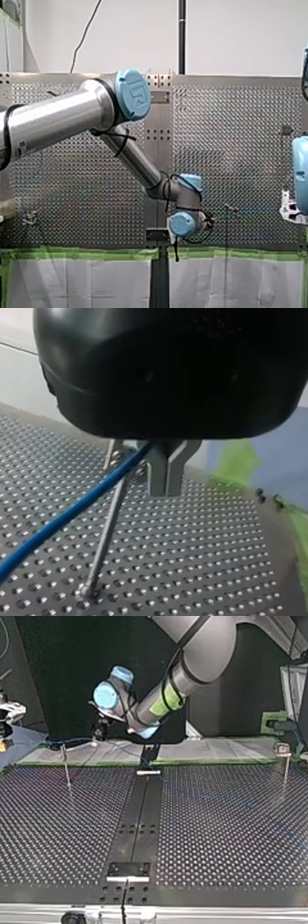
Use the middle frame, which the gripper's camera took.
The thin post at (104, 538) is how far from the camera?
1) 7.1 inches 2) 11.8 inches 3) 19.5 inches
2
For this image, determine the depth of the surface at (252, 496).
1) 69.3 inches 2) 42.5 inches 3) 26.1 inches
3
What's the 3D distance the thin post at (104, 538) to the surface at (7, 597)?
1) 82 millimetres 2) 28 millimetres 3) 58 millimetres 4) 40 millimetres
1
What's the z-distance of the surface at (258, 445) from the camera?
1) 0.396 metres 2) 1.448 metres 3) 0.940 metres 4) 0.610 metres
3
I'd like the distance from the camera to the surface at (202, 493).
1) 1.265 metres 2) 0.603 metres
2
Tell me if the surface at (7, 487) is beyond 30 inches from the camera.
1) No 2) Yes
1
